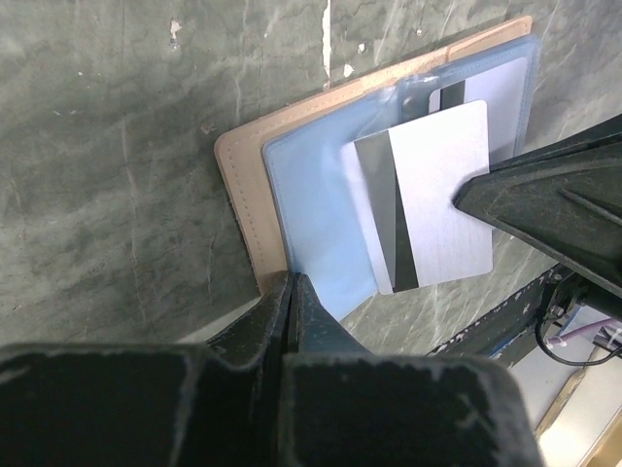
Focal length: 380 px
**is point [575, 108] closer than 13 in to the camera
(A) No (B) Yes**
(B)

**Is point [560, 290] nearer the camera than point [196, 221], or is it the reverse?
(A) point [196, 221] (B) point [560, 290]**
(A)

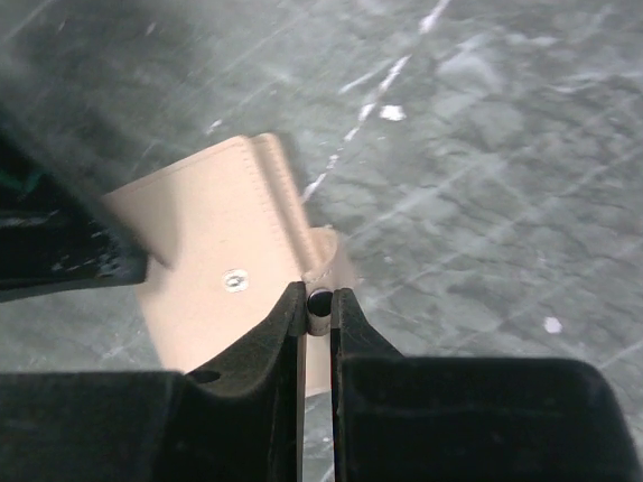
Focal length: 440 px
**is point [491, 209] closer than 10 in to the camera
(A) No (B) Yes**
(B)

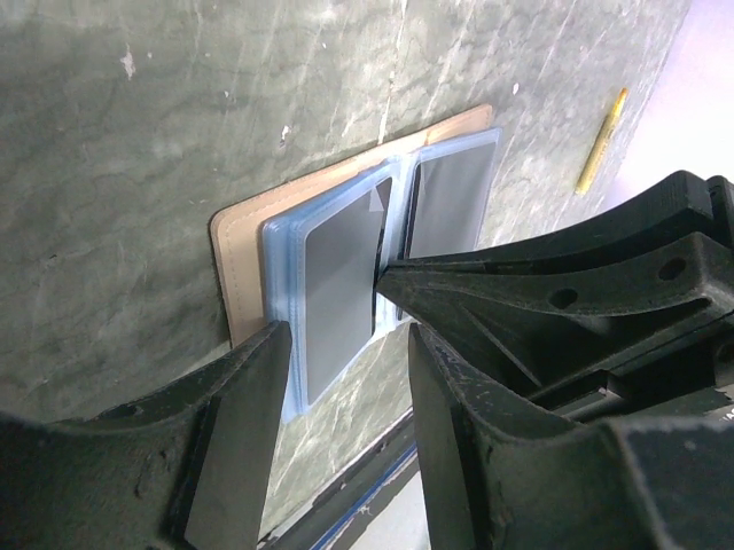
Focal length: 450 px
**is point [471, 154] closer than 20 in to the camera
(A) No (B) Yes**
(B)

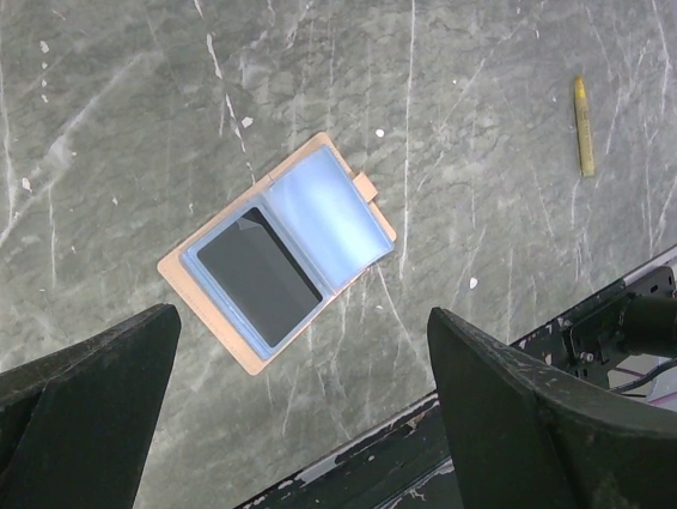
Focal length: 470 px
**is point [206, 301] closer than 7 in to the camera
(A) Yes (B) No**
(B)

